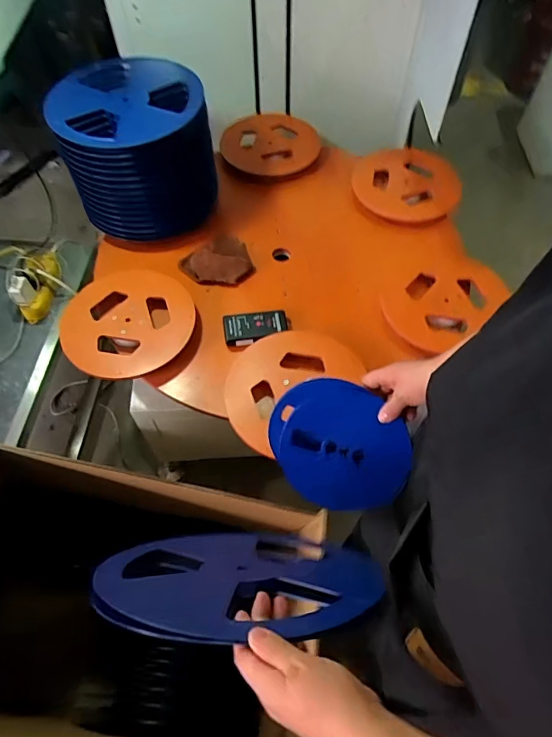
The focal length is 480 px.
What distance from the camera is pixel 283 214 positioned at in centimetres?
112.4

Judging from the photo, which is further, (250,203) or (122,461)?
(122,461)

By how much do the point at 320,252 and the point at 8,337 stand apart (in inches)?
27.89

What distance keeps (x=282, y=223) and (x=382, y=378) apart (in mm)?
623

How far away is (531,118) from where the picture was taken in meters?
1.65

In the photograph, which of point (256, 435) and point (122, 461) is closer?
point (256, 435)

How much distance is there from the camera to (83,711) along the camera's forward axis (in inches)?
33.85

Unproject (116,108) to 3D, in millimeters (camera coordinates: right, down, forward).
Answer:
(-312, -509, 930)

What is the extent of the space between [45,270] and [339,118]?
885 millimetres

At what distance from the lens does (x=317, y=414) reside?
0.64 metres

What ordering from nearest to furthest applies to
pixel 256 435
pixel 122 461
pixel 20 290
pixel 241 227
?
pixel 256 435
pixel 20 290
pixel 241 227
pixel 122 461

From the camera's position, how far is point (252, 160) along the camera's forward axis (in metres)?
1.19

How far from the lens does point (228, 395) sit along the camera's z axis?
88.1 centimetres

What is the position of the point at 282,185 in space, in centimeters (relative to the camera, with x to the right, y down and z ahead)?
(1.5, -44.4, 115.4)

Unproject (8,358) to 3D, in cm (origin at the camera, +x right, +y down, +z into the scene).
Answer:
(-55.6, -2.0, 98.9)

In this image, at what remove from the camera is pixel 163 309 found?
3.221 ft

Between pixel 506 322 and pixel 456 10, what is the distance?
127.2 centimetres

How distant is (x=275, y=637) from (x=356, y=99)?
1.35m

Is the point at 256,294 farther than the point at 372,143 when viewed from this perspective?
No

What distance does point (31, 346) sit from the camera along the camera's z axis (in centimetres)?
100.7

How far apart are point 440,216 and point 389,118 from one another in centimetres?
46.8

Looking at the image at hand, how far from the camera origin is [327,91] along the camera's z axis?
1261 mm

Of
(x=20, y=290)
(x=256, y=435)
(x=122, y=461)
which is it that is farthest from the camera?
(x=122, y=461)
